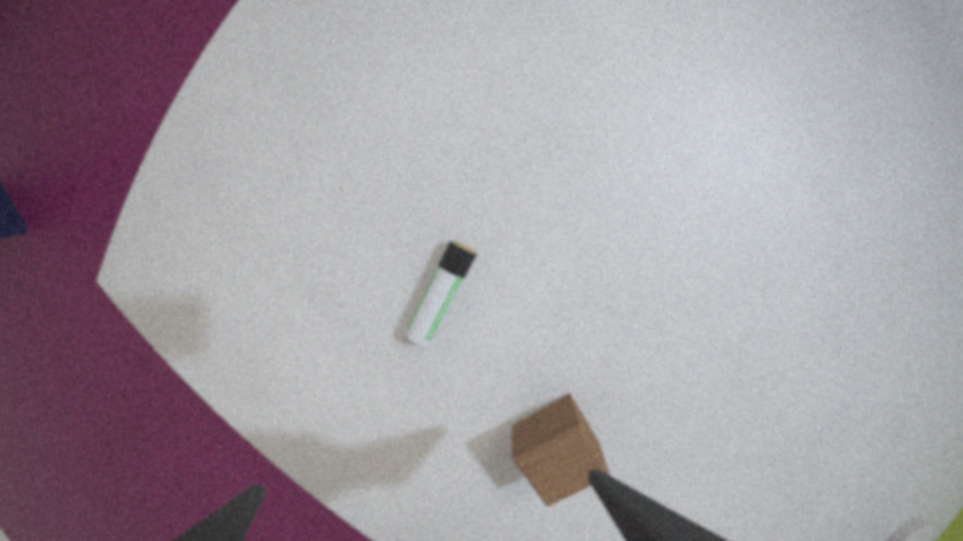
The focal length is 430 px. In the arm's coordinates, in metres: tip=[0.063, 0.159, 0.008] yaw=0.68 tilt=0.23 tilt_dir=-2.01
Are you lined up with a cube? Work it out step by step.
Cube: at (558, 451)
Where the gripper would land: (459, 377)
Offset right in the image: about 0.049 m
Offset up in the image: about -0.020 m
Image right, in the arm's axes = (cos(yaw), sin(yaw)) = (cos(0.68), sin(0.68)) = (0.778, 0.629)
Image up, in the arm's axes = (-sin(yaw), cos(yaw)) = (-0.629, 0.778)
Move = offset right * image right + offset up * image up = 0.049 * (0.778, 0.629) + (-0.020) * (-0.629, 0.778) = (0.051, 0.015) m
New position = tip + move = (0.063, 0.159) + (0.051, 0.015) = (0.114, 0.174) m
Distance to move = sqrt(0.051^2 + 0.015^2) = 0.053 m
Lined up (within 0.02 m)? 0.053 >= 0.02, so no
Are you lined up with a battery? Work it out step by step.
Battery: at (439, 293)
Where the gripper would land: (459, 377)
Offset right in the image: about -0.007 m
Offset up in the image: about 0.047 m
Image right, in the arm's axes = (cos(yaw), sin(yaw)) = (cos(0.68), sin(0.68)) = (0.778, 0.629)
Image up, in the arm's axes = (-sin(yaw), cos(yaw)) = (-0.629, 0.778)
Move = offset right * image right + offset up * image up = -0.007 * (0.778, 0.629) + 0.047 * (-0.629, 0.778) = (-0.035, 0.032) m
New position = tip + move = (0.063, 0.159) + (-0.035, 0.032) = (0.028, 0.191) m
Distance to move = sqrt((-0.035)^2 + 0.032^2) = 0.047 m
Lined up (within 0.02 m)? 0.047 >= 0.02, so no
